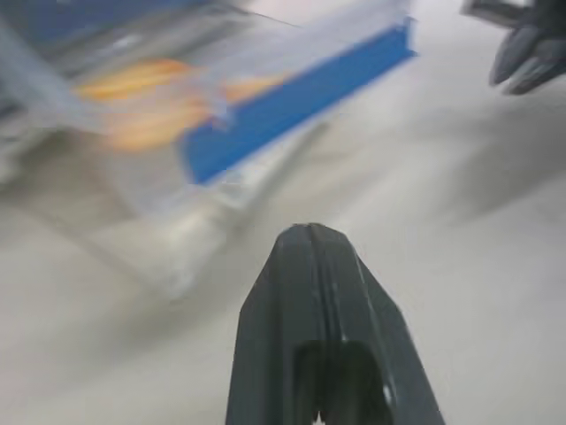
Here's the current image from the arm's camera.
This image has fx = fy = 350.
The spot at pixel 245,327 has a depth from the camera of 2.6 inches.
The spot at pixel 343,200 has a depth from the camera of 8.9 inches.
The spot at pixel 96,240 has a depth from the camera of 8.2 inches.
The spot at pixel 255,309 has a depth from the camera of 2.7 inches.
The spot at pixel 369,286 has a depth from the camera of 2.8 inches.
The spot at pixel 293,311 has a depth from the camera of 2.4 inches.
